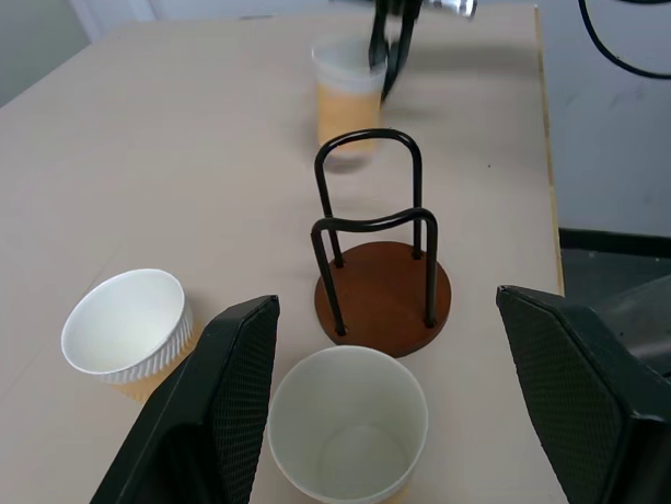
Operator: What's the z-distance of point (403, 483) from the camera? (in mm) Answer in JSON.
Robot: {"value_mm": 186}
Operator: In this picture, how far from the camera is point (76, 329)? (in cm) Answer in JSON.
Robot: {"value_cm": 24.2}
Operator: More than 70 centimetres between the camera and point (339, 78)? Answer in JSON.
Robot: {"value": false}
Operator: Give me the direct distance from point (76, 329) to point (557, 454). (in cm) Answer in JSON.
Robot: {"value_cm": 24.9}
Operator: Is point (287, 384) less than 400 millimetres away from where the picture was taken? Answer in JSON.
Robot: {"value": true}
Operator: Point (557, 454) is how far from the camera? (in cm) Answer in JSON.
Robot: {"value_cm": 7.7}
